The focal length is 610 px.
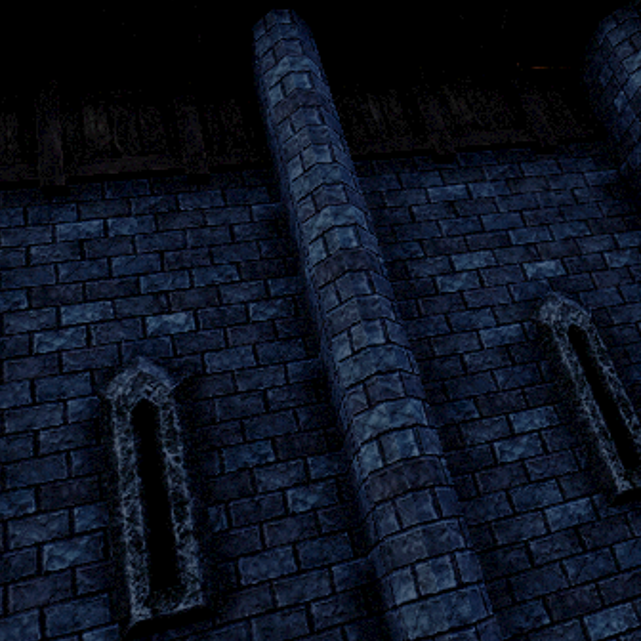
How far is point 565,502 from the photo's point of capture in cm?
423

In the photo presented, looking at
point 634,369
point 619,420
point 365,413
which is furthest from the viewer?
point 634,369

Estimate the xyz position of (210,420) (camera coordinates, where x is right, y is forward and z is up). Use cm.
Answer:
(-74, 440, -72)

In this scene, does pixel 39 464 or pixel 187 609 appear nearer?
pixel 187 609

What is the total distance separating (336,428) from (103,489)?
1.57m

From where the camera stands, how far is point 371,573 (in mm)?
3940

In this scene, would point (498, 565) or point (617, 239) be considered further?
point (617, 239)

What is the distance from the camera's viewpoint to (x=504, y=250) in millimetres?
5321

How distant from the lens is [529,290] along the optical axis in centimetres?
513

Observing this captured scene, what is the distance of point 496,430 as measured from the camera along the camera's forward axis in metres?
4.48

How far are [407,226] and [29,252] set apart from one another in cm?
298

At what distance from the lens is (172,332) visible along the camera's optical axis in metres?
4.72

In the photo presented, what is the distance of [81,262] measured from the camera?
496cm

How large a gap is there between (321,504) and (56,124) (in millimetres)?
3786

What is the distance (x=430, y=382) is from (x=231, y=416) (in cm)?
150

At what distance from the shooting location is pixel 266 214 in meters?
5.32

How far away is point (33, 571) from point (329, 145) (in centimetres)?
342

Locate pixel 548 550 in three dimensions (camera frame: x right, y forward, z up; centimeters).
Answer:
(162, 406, -163)

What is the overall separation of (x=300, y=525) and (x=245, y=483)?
473 millimetres

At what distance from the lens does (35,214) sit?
5.15 m

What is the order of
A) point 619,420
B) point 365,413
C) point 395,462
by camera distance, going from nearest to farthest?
point 395,462 < point 365,413 < point 619,420

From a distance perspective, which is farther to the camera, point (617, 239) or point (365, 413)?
point (617, 239)

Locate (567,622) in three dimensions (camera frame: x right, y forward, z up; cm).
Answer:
(167, 383, -205)
